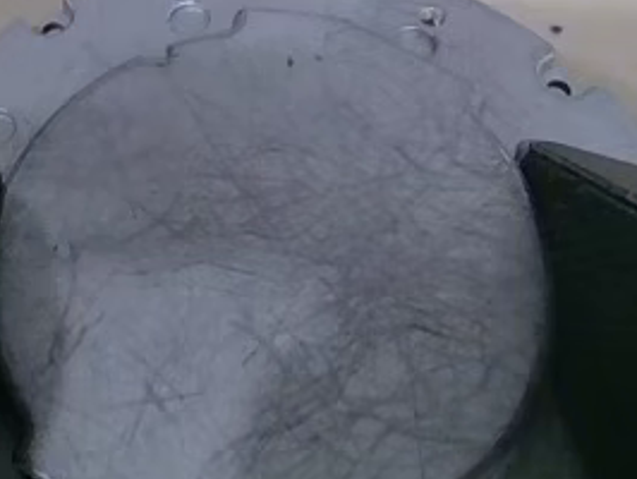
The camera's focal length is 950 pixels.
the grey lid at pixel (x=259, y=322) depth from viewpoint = 0.094 metres.
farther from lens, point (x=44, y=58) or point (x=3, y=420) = Point (x=44, y=58).
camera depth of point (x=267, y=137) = 0.104 metres.
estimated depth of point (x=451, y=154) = 0.106 metres.
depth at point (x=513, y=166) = 0.107 metres.
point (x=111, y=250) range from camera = 0.096 metres.
